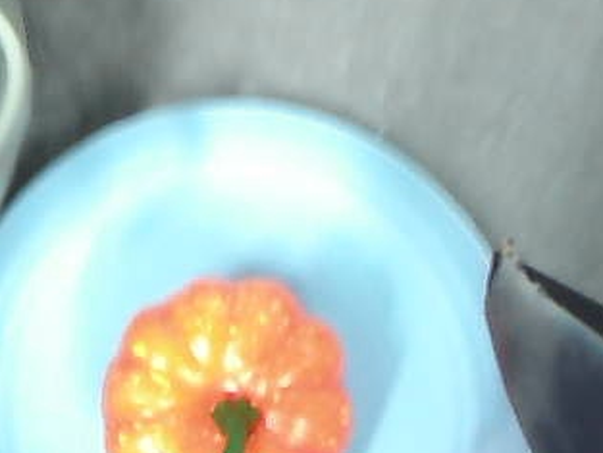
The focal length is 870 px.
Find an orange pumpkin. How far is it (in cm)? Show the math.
Pixel: (224, 398)
Endpoints: (104, 401), (349, 401)
Size in pixels = 349 - 104 = 245 px
Physical size ~ 7.3 cm
Distance from the camera = focal length * physical size / size in pixels = 870 * 7.3 / 245 = 25.9 cm
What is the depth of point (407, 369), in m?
0.31
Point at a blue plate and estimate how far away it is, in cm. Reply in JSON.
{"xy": [232, 187], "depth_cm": 33.8}
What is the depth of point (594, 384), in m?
0.10
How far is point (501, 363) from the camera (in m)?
0.12
